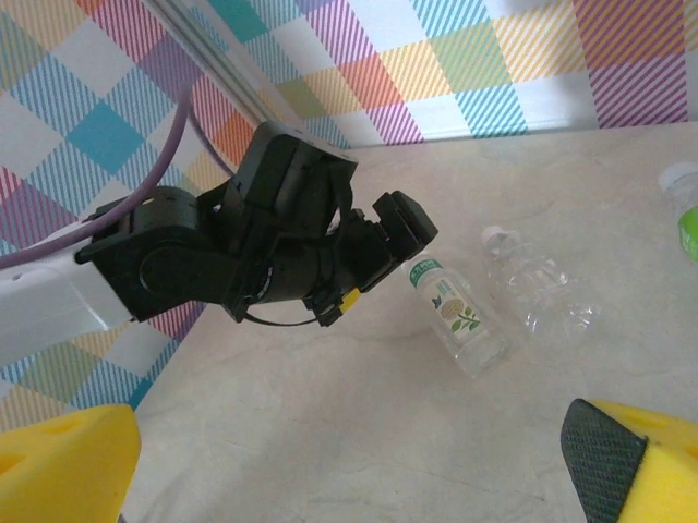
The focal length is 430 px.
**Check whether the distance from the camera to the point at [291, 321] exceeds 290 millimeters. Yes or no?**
Yes

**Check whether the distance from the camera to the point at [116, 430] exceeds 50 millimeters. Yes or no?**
Yes

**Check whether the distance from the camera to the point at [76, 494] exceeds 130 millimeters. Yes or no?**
No

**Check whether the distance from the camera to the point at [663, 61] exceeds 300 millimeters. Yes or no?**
Yes

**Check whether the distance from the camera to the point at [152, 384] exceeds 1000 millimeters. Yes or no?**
No

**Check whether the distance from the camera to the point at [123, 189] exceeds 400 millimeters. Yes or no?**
Yes

